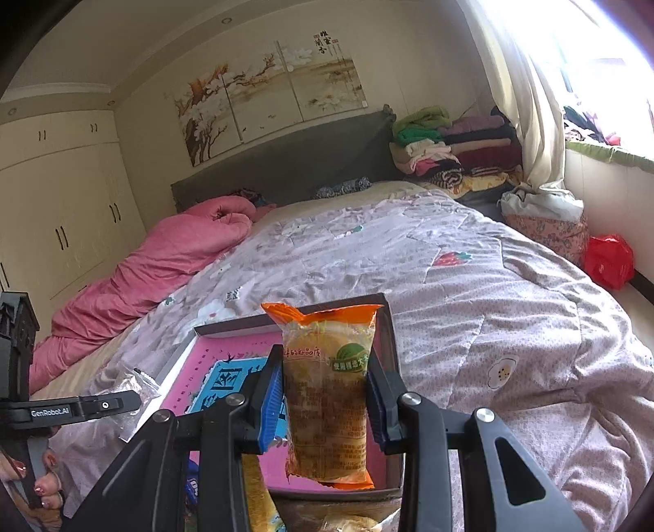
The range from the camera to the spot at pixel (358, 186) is 1.64m.
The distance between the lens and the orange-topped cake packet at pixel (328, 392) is 0.10m.
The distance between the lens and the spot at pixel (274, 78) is 1.70m.
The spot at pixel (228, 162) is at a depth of 2.00m.
